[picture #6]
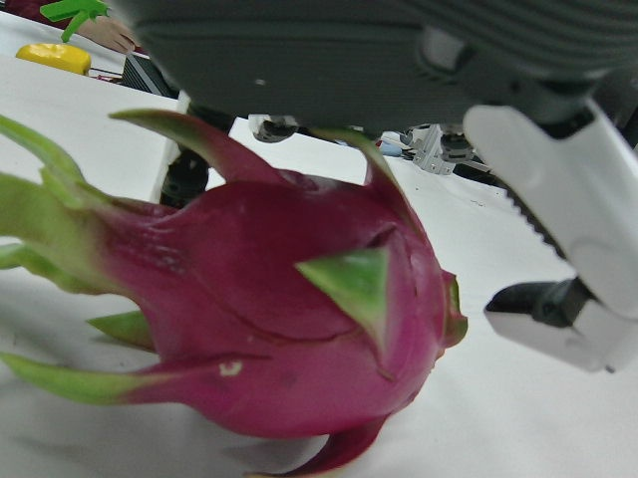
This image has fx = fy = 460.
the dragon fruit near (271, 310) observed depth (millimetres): 110
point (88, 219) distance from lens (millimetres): 112
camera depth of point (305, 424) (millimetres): 132
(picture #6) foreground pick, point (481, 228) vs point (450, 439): point (450, 439)
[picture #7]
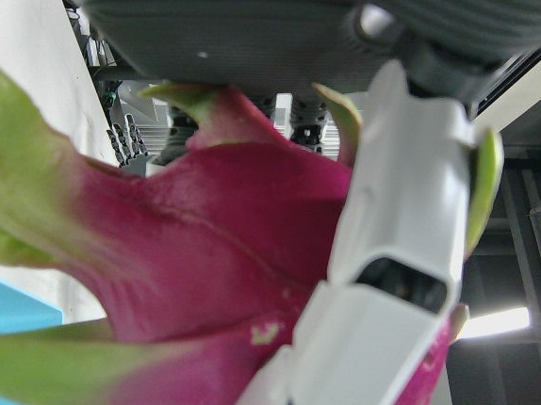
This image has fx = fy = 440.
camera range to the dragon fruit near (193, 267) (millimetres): 100
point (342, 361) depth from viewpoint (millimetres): 71
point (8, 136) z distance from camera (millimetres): 92
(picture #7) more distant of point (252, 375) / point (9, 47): point (9, 47)
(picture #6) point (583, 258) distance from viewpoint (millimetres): 87
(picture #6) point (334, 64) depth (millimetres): 85
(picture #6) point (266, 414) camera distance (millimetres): 126
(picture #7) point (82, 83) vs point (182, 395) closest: point (182, 395)
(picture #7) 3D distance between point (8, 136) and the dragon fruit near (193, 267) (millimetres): 49
